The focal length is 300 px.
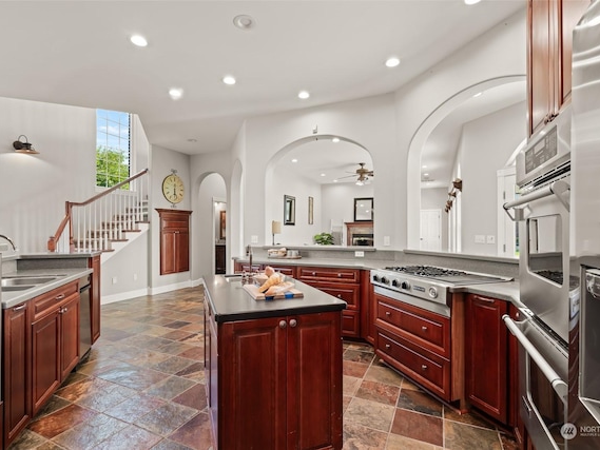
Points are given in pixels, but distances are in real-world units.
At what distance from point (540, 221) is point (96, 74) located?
14.0ft

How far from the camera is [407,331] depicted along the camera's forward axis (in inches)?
102

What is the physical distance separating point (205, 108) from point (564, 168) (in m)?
4.35

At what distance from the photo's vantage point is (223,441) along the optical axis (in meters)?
1.47

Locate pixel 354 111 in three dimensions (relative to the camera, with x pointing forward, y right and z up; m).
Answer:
(4.16, 0.75, 1.56)

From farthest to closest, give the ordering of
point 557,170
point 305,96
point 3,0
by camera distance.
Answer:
point 305,96, point 3,0, point 557,170

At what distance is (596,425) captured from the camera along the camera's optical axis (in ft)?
2.10

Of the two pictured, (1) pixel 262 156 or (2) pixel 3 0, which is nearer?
(2) pixel 3 0

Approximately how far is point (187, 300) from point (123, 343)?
2067mm

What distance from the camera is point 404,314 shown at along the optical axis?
103 inches

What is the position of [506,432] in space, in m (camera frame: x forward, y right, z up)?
(1.95, 1.34, -1.35)

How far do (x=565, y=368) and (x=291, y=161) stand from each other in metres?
6.98

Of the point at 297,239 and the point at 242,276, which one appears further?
the point at 297,239

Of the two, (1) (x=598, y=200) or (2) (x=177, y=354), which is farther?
(2) (x=177, y=354)

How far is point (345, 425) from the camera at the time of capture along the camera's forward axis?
205 centimetres

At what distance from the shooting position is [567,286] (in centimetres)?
91

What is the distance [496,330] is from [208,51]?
11.1 feet

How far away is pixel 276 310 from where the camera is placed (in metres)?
1.57

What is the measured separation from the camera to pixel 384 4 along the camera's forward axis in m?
2.39

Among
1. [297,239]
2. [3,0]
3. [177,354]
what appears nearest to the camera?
[3,0]

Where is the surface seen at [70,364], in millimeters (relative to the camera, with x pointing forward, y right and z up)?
(2610, -1972, -1194)

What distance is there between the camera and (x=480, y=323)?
203cm

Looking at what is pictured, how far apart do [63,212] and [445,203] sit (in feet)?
34.2
